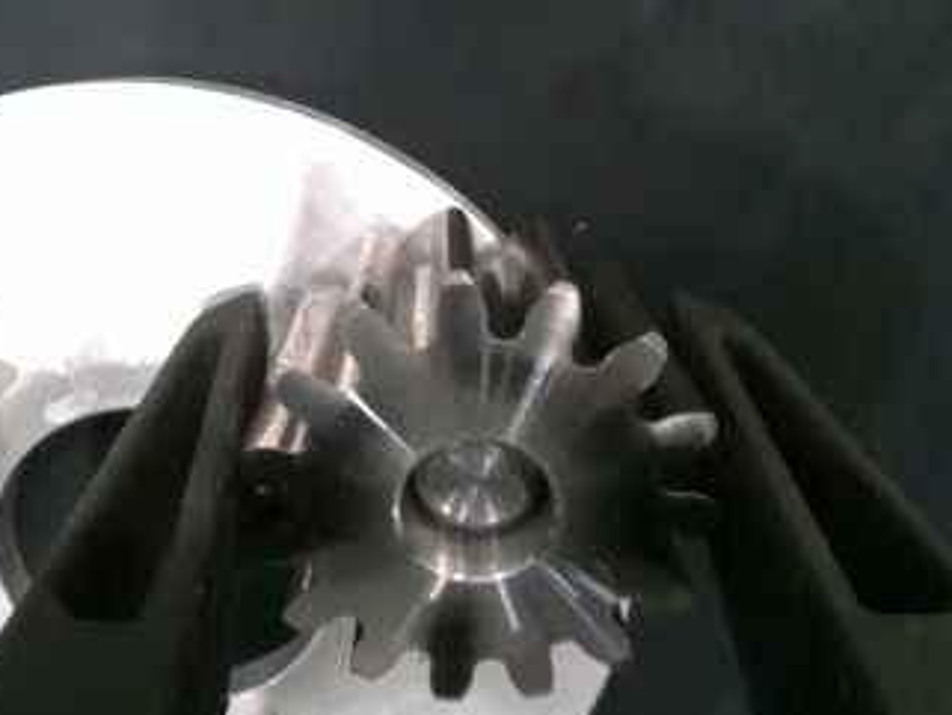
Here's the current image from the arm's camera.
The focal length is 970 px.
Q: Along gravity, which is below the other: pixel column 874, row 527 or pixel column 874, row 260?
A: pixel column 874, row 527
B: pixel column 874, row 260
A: B: pixel column 874, row 260
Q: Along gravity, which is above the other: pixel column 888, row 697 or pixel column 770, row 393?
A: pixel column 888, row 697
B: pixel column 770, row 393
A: A: pixel column 888, row 697
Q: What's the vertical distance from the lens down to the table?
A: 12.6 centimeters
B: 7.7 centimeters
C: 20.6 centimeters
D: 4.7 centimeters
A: A: 12.6 centimeters
